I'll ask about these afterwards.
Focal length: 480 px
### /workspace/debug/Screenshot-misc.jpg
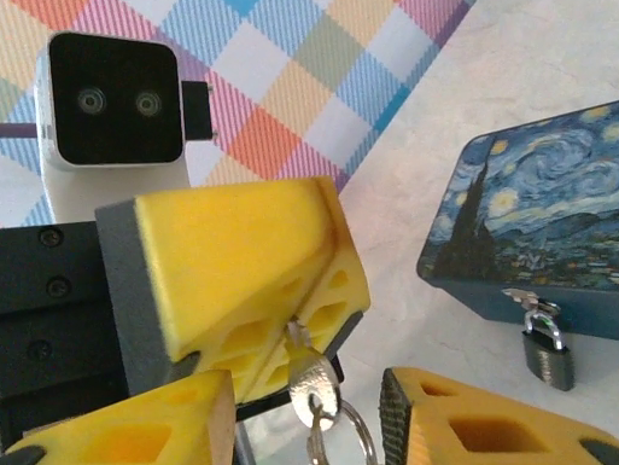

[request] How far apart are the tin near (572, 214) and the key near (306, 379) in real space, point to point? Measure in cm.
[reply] 23.2 centimetres.
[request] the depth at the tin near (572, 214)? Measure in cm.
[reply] 27.1 centimetres.
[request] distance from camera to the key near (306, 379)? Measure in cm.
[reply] 10.0 centimetres.
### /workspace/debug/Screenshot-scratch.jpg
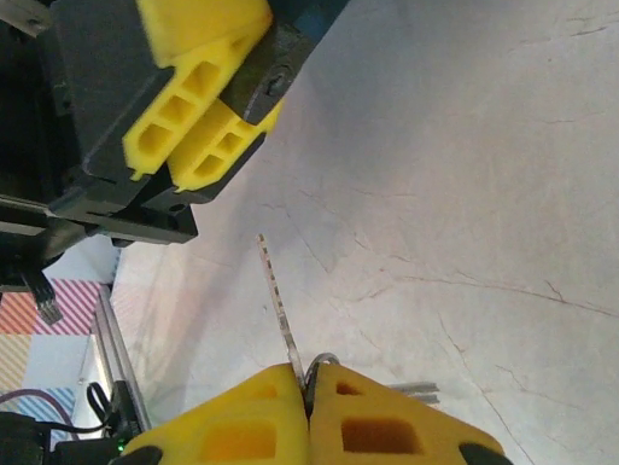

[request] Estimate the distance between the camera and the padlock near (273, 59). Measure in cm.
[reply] 13.9 centimetres.
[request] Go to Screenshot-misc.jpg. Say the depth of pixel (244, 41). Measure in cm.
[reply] 68.4 centimetres.
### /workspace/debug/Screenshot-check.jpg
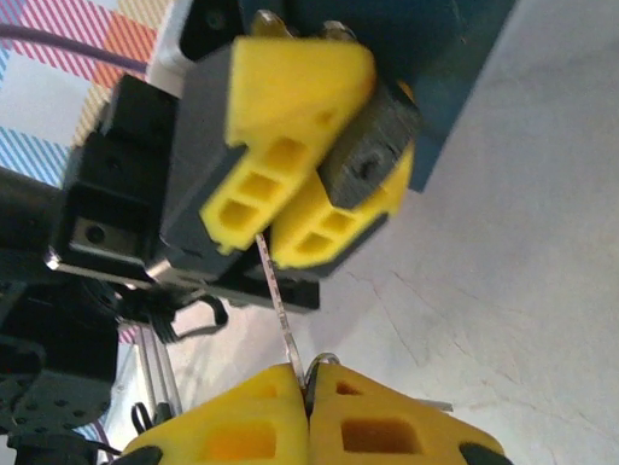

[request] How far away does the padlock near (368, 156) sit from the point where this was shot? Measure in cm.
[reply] 11.4 centimetres.
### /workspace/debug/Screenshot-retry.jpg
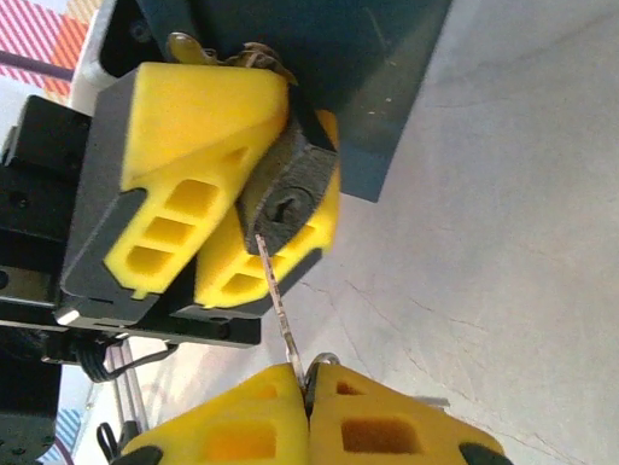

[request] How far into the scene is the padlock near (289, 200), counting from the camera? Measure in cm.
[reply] 10.7 centimetres.
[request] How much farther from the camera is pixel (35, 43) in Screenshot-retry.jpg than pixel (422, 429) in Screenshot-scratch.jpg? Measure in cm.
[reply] 45.9 centimetres.
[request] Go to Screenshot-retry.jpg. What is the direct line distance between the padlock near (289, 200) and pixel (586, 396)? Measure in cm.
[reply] 11.1 centimetres.
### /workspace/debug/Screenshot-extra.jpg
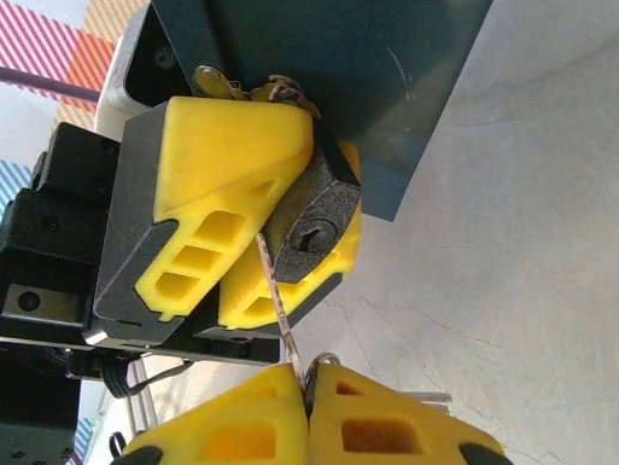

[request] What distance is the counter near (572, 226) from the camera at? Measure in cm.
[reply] 16.7 centimetres.
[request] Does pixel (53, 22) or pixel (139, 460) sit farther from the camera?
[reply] Pixel (53, 22).
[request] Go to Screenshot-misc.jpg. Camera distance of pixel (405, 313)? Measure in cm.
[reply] 45.6 centimetres.
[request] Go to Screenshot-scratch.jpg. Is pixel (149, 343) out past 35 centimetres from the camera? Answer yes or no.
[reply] Yes.
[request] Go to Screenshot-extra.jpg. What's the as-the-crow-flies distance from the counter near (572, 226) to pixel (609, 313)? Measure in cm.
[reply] 3.2 centimetres.
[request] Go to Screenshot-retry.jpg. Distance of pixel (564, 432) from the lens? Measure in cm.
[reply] 14.7 centimetres.
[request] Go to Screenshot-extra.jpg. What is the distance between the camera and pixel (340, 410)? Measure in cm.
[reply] 7.3 centimetres.
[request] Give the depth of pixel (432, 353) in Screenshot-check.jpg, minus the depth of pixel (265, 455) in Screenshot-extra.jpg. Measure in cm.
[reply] 15.3 centimetres.
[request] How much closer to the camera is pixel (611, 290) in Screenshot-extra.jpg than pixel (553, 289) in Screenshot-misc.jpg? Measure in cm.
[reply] 10.8 centimetres.
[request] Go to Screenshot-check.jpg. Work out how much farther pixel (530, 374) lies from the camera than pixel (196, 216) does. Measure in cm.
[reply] 5.9 centimetres.
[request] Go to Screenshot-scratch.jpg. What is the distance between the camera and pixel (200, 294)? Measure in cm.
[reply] 36.3 centimetres.
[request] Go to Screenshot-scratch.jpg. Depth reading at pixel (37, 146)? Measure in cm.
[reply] 14.5 centimetres.
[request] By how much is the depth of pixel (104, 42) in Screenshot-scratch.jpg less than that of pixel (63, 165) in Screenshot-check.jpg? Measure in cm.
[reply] 46.2 centimetres.
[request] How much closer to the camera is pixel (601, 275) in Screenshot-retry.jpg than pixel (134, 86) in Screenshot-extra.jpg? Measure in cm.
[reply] 2.3 centimetres.
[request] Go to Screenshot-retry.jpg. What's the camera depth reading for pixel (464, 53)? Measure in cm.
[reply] 21.5 centimetres.
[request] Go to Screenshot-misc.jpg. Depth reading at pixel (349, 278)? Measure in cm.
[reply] 9.5 centimetres.
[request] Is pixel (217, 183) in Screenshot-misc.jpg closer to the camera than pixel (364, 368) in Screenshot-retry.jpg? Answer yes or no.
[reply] No.
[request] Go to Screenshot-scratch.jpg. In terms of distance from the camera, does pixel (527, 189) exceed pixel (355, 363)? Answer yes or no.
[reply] No.
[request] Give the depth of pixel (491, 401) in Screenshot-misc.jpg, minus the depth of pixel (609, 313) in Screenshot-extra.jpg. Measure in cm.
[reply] -7.6 centimetres.
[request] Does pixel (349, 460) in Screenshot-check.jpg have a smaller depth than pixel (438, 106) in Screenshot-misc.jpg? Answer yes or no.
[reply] Yes.
